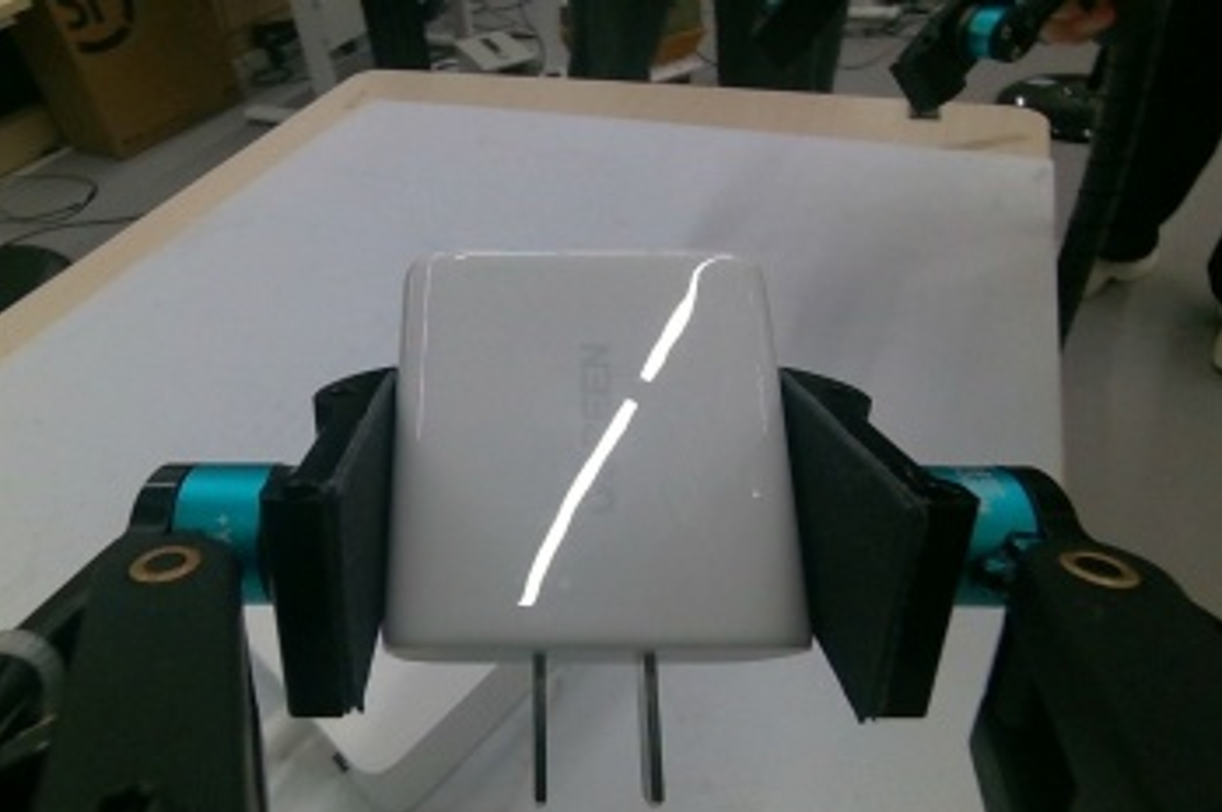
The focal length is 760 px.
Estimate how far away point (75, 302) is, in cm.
45.7
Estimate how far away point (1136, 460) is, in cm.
105.8
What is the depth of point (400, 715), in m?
0.214
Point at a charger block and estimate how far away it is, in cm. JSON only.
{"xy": [593, 533], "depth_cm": 8.9}
